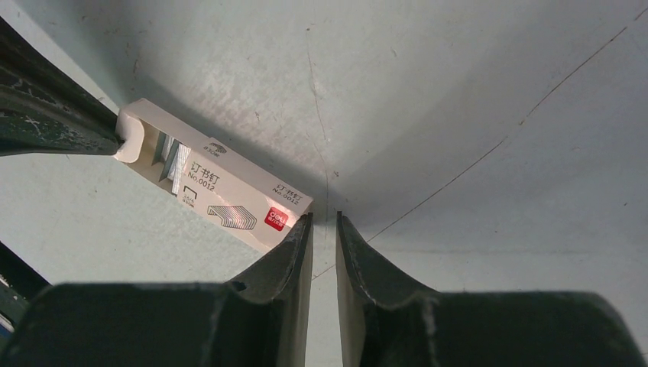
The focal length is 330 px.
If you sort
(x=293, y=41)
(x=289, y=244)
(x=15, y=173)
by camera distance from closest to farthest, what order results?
(x=289, y=244)
(x=293, y=41)
(x=15, y=173)

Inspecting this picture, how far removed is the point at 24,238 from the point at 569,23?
0.32m

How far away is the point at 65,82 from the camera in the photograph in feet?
0.40

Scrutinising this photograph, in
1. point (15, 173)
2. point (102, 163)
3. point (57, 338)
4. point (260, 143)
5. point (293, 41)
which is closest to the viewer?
point (57, 338)

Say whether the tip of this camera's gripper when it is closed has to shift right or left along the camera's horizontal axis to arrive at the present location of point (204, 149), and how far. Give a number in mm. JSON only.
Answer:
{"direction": "left", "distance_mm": 50}

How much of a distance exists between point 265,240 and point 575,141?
4.85 inches

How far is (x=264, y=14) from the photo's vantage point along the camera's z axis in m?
0.12

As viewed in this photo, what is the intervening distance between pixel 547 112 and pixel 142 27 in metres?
0.16

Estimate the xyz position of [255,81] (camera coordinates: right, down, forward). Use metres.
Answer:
(-0.029, -0.042, 0.135)

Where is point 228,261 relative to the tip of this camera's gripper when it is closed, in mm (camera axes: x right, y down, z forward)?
(-53, 26, 31)

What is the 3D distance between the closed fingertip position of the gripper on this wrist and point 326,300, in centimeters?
5.1

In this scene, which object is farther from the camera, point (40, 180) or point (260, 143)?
point (40, 180)

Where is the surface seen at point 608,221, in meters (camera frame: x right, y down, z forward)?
(0.106, 0.014, 0.123)

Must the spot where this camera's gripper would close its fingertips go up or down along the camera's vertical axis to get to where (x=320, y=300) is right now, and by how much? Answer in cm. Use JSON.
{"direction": "down", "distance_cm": 4.6}

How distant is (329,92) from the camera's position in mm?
129

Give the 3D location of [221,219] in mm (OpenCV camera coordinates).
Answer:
(-46, 15, 144)

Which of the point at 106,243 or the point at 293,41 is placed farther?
the point at 106,243

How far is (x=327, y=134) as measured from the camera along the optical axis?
13.6cm

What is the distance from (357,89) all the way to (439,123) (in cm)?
3.4

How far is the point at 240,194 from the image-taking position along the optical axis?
137 mm

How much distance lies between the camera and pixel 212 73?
13.8cm

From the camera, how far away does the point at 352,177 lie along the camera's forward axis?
0.465ft

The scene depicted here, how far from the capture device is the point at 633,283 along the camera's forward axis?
13.0 cm

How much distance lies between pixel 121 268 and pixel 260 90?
15.5 cm

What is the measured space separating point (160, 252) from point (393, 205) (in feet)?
0.45

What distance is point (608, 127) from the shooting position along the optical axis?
0.11 meters
